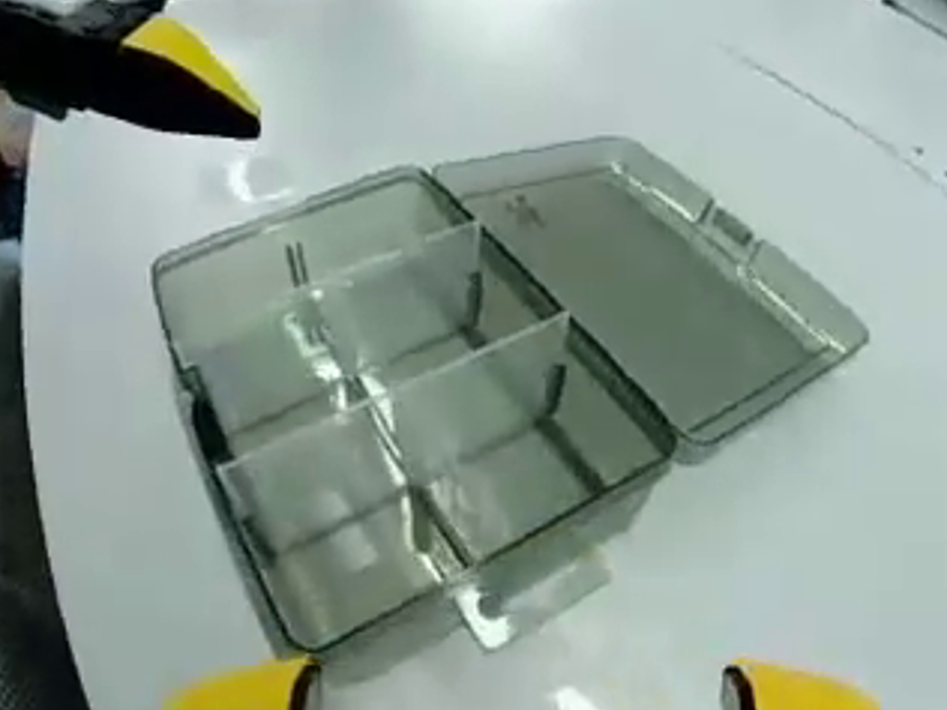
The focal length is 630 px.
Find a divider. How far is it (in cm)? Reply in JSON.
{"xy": [307, 483], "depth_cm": 17.5}
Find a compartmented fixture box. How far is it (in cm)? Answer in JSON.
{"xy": [445, 369], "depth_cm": 17.5}
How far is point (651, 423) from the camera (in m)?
0.180
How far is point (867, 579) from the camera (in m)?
0.192
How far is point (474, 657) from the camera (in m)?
0.175
